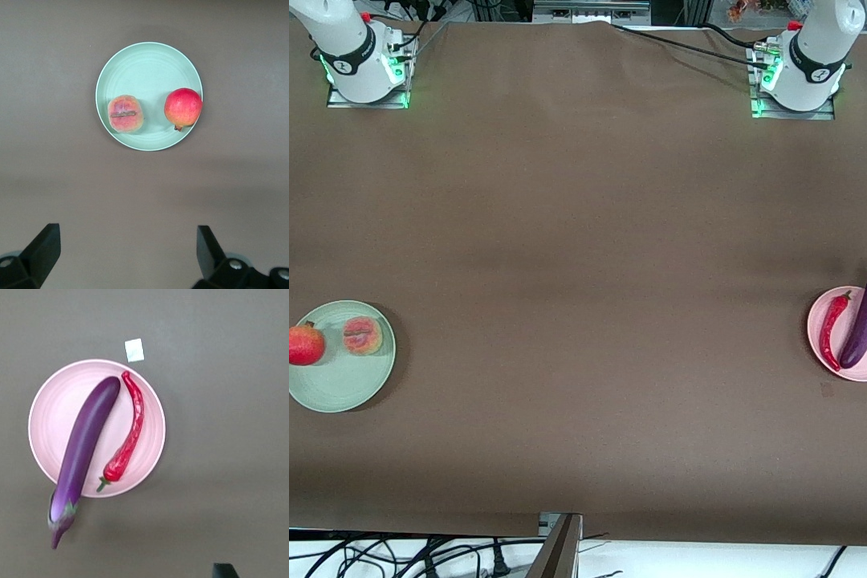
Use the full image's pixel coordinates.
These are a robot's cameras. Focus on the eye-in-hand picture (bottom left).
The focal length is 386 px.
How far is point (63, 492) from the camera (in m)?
0.54
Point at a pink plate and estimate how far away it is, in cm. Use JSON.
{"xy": [50, 422], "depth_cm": 56.8}
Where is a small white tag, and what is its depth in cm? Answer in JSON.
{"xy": [134, 350], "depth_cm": 56.4}
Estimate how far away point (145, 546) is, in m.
0.58
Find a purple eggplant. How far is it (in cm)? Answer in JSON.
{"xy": [81, 444], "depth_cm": 53.6}
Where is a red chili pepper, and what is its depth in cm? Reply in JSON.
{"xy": [134, 436], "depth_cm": 55.6}
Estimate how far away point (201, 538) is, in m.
0.57
